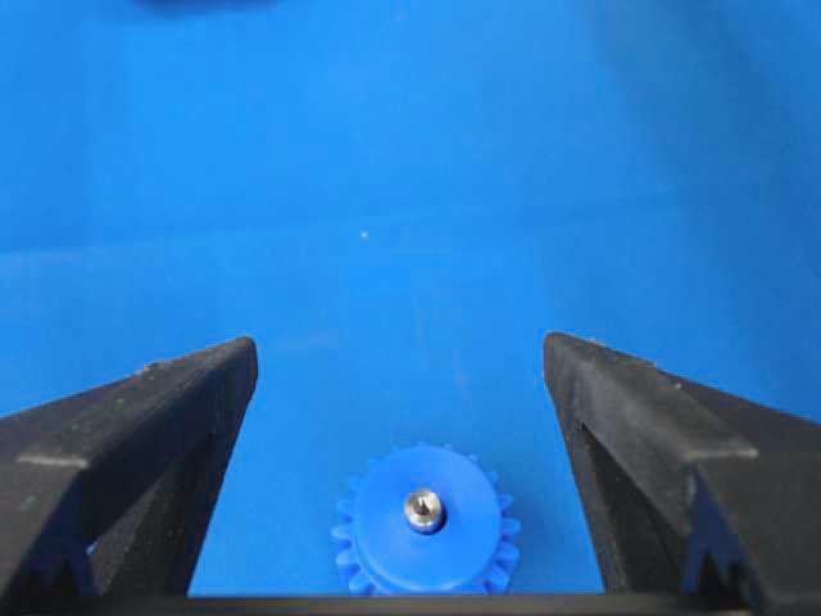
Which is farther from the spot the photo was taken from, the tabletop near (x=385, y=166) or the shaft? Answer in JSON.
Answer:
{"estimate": "tabletop"}
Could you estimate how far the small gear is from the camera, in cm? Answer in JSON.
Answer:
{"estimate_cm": 26.7}
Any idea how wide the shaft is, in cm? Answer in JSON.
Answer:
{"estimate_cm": 1.3}
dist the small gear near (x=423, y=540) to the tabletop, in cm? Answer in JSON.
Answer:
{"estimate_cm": 20.9}
